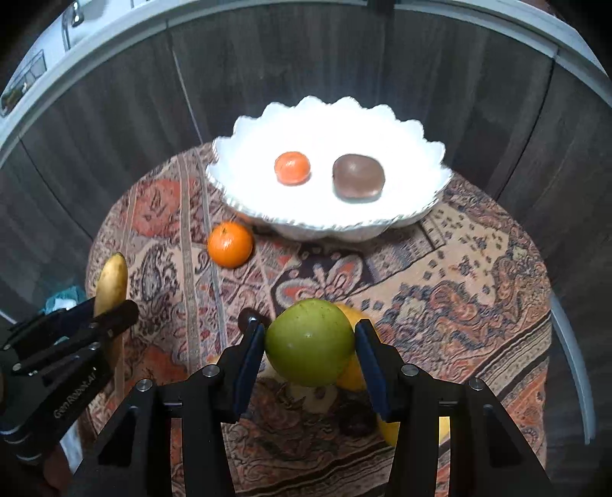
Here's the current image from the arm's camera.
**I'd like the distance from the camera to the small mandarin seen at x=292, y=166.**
The image puts the small mandarin seen at x=292, y=166 at a depth of 0.268m.

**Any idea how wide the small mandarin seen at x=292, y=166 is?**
The small mandarin seen at x=292, y=166 has a width of 0.044m.

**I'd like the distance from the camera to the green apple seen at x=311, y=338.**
The depth of the green apple seen at x=311, y=338 is 0.103m.

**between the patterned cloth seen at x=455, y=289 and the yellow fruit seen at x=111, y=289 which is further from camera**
Given the patterned cloth seen at x=455, y=289 and the yellow fruit seen at x=111, y=289, the farther one from the lens is the patterned cloth.

